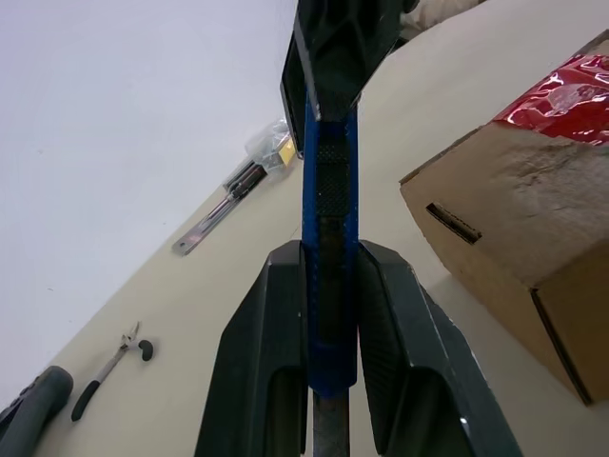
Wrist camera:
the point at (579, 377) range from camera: 12.3 centimeters
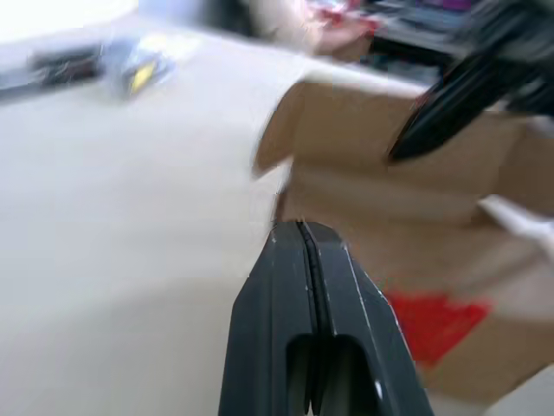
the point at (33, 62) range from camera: 44.9 centimeters
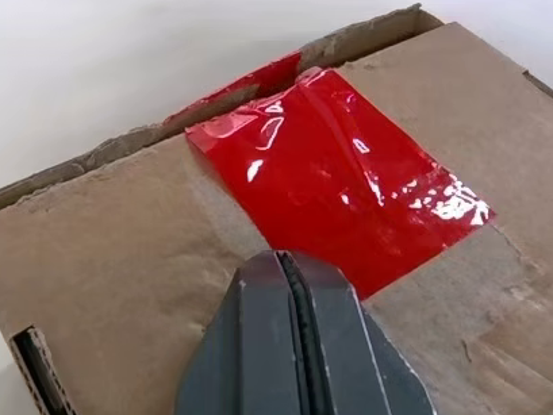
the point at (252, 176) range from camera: 11.9 centimeters
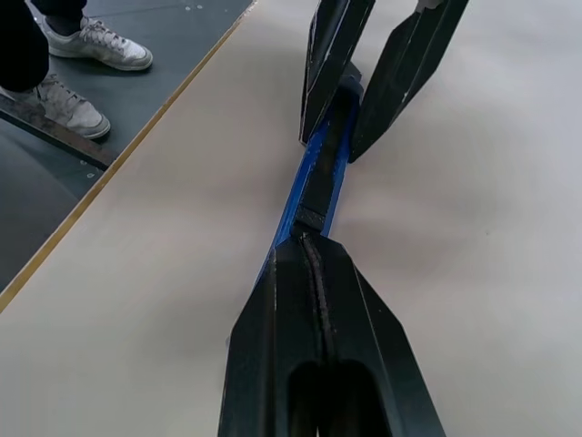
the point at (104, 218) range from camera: 11.5 centimeters
